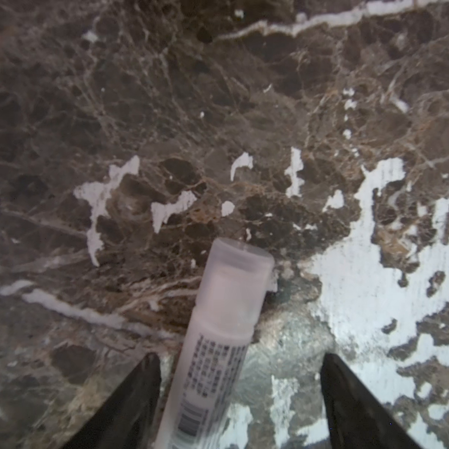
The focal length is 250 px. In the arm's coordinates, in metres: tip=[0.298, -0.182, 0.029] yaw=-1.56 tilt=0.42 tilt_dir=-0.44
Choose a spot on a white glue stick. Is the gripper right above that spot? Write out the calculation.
White glue stick: pixel (195, 434)
Spot straight below the gripper: (237, 369)
Offset right in the image ≈ -0.015 m
Offset up in the image ≈ -0.024 m
Image right, in the arm's axes = (cos(yaw), sin(yaw)) = (cos(-1.56), sin(-1.56)) = (0.011, -1.000)
Image up, in the arm's axes = (-sin(yaw), cos(yaw)) = (1.000, 0.011)
Move = offset right × image right + offset up × image up = -0.015 × (0.011, -1.000) + (-0.024) × (1.000, 0.011) = (-0.024, 0.015) m
New position = tip + move = (0.298, -0.182) + (-0.024, 0.015) = (0.274, -0.167) m
Distance to move = √((-0.024)² + 0.015²) = 0.028 m
Lined up (within 0.02 m)? 0.028 ≥ 0.02, so no
